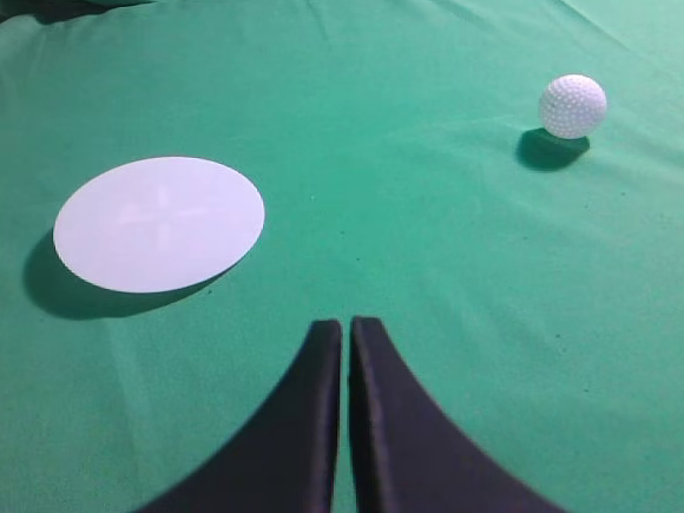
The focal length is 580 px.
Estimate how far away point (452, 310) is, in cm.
28.0
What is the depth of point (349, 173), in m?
0.372
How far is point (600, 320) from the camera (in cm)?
26.8
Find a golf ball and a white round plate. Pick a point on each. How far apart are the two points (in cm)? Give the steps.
Golf ball: pixel (572, 106), depth ≈ 35.2 cm
White round plate: pixel (158, 224), depth ≈ 34.0 cm
Gap in the image plane ≈ 25.6 cm
Depth gap = 35.2 - 34.0 = 1.2 cm
Distance = sqrt(gap in the image plane^2 + depth gap^2) = sqrt(25.6^2 + 1.2^2) = 25.6 cm
